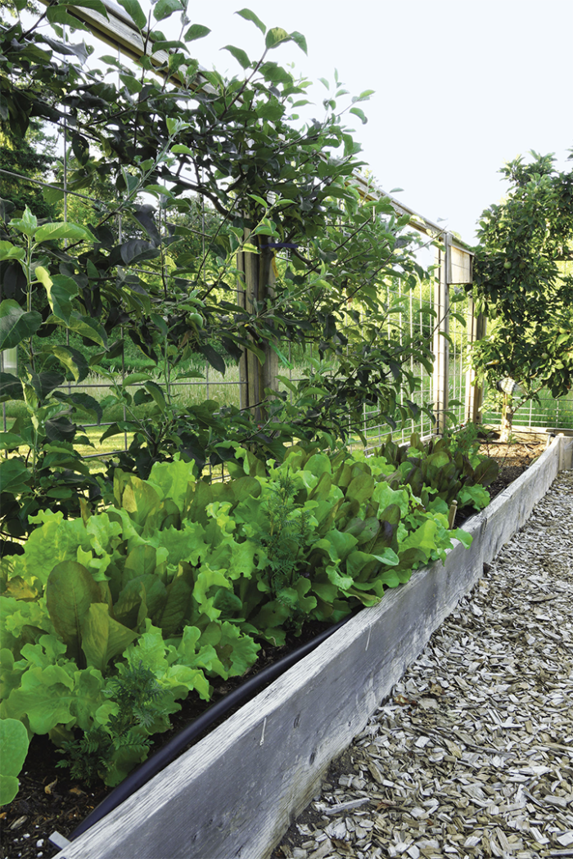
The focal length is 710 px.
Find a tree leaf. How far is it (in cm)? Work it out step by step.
Location: (64, 232)
Endpoints: (36, 231), (92, 234)
Size in pixels = √((92 - 36)² + (234 - 231)²) = 56 px
True size ≈ 9.1 cm
Depth = focal length · true size / size in pixels = 710 · 9.1 / 56 = 115.4 cm
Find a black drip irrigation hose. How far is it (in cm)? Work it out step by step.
Location: (198, 728)
Endpoints: (69, 837), (353, 613)
Size in pixels = √((353 - 69)² + (837 - 613)²) = 362 px
True size ≈ 55.7 cm
Depth = focal length · true size / size in pixels = 710 · 55.7 / 362 = 109.2 cm
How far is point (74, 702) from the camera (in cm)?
103.5
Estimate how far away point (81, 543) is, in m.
1.247
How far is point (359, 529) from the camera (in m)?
1.615
